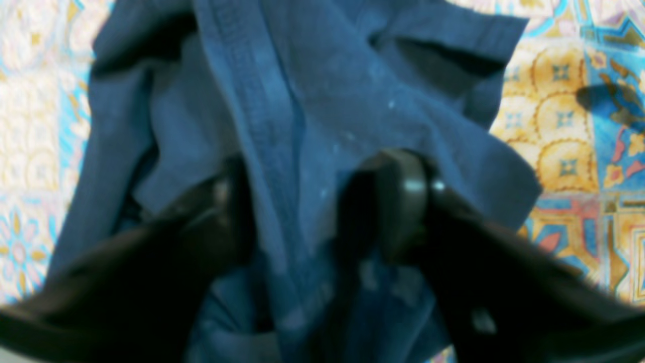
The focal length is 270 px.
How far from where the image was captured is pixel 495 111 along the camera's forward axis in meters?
0.161

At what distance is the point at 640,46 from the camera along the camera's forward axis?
0.159 meters

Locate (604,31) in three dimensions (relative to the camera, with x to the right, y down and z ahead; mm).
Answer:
(168, -92, 162)

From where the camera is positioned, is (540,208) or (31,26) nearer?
(540,208)

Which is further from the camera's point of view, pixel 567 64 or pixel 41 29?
pixel 41 29

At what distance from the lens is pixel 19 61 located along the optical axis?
207 mm

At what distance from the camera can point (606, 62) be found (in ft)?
0.528

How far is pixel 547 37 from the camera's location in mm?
166

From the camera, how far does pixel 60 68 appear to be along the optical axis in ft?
0.667

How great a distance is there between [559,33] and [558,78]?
0.094 feet

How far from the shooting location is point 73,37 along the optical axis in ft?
0.665

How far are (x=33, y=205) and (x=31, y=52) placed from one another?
0.118m

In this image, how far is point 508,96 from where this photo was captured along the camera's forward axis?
16.7 cm

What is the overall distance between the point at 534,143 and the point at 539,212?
4.1cm

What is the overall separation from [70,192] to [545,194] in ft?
1.049

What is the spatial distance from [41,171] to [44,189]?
0.045ft

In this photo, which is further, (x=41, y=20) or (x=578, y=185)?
(x=41, y=20)

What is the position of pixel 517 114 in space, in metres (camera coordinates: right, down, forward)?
(0.116, -0.043, 0.166)

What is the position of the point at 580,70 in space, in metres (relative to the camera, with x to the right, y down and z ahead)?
(0.153, -0.069, 0.163)

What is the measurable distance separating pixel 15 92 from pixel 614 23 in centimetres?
41.9

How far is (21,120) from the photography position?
20.5 centimetres
